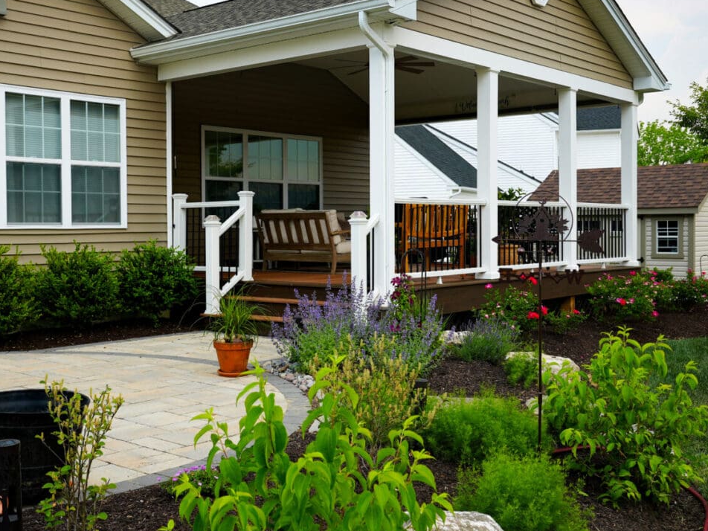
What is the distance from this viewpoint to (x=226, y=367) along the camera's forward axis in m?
6.61

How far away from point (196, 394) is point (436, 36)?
16.5ft

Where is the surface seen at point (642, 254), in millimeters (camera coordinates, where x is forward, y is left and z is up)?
(22029, -7445, 286)

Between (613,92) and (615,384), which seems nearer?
(615,384)

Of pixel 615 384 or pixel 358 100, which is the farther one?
pixel 358 100

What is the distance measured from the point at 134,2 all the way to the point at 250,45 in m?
1.56

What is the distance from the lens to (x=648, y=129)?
40.5 meters

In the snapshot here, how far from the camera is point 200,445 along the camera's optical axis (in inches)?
180

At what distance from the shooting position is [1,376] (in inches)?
256

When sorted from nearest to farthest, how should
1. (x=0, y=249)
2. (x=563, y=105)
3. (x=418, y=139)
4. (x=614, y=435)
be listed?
(x=614, y=435) → (x=0, y=249) → (x=563, y=105) → (x=418, y=139)

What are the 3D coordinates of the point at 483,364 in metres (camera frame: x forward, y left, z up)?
(7.12, -1.08, -0.82)

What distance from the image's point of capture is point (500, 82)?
12.4 meters

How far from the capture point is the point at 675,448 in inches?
156

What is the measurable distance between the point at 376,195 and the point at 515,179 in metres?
18.4

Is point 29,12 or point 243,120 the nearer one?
point 29,12

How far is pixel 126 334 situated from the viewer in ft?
30.0

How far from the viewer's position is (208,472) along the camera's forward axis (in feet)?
10.9

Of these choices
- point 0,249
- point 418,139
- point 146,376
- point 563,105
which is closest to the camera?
point 146,376

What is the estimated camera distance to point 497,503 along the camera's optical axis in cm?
338

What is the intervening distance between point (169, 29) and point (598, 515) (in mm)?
7944

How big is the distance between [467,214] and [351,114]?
15.8 ft

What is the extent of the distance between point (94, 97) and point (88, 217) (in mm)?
1397

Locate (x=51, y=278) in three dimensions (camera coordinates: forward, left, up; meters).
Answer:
(8.76, 3.18, -0.14)
